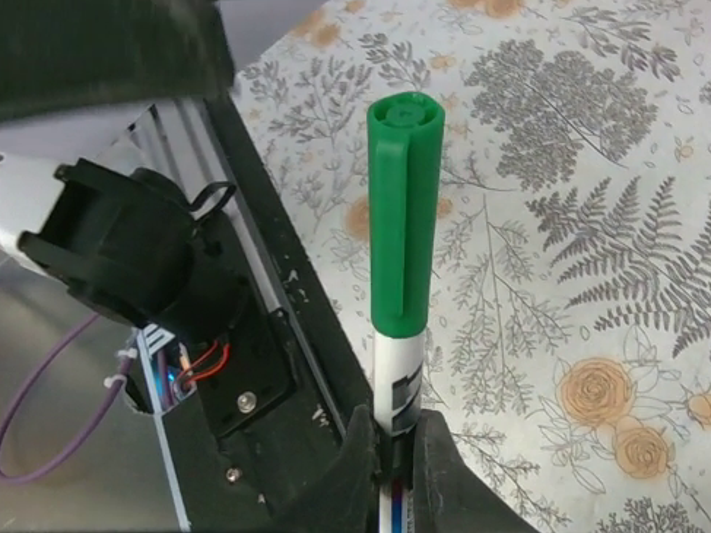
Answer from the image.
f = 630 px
the green marker cap at (408, 114) length: 4.2 centimeters
the green marker cap at (408, 114) span across: 1.1 centimeters
range to the green marker cap at (408, 114): 9.8 centimeters
